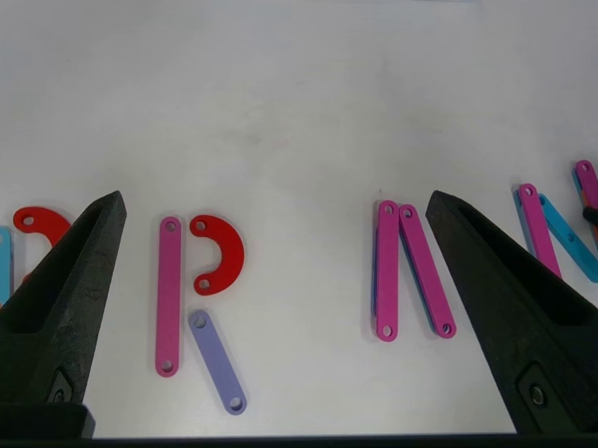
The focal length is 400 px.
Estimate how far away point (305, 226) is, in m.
0.373
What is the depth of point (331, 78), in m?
0.419
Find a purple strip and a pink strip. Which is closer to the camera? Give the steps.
Purple strip: at (215, 356), depth: about 32.5 cm
Pink strip: at (441, 319), depth: about 36.8 cm
Depths: 32.5 < 36.8
Closer: purple strip
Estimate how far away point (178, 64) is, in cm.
38.6
